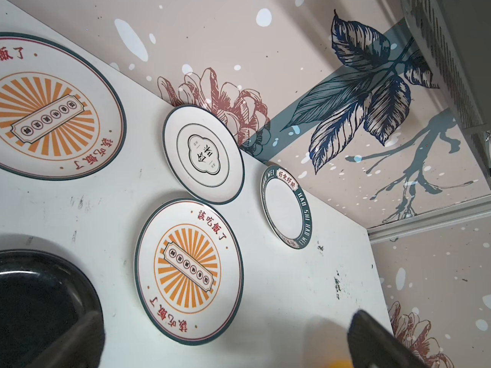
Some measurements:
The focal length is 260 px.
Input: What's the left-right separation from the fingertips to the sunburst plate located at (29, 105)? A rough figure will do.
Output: It's 22 cm to the left.
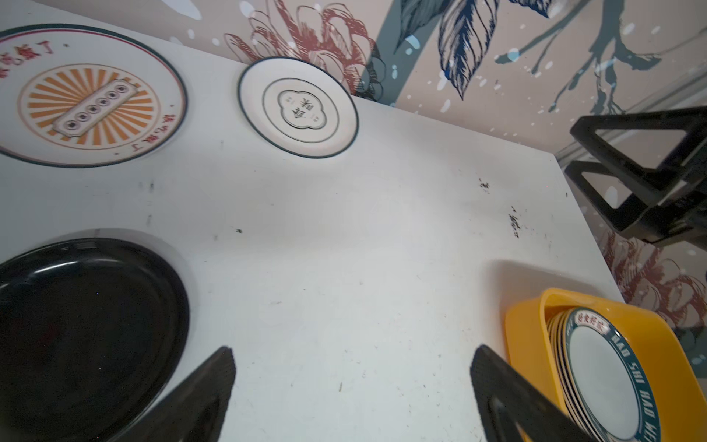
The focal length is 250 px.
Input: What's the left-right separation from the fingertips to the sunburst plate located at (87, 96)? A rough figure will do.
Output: It's 28 cm to the left.
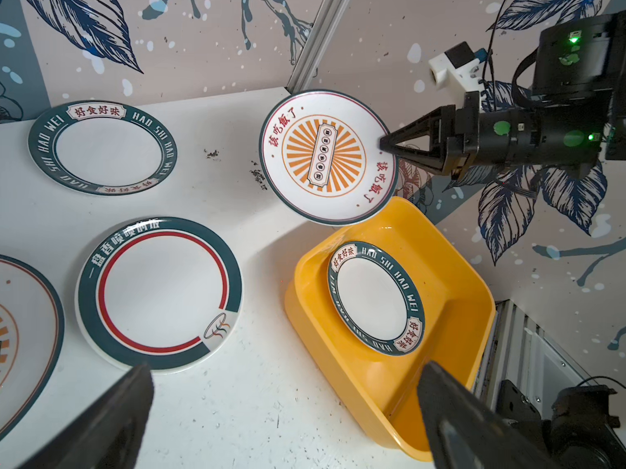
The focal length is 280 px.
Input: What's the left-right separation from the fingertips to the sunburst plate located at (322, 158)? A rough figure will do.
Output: It's 5 cm to the right.
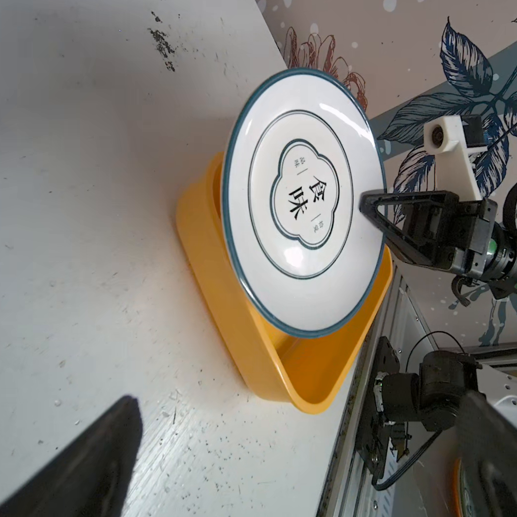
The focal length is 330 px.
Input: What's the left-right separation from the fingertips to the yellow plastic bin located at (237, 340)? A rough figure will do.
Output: It's 5 cm to the left.
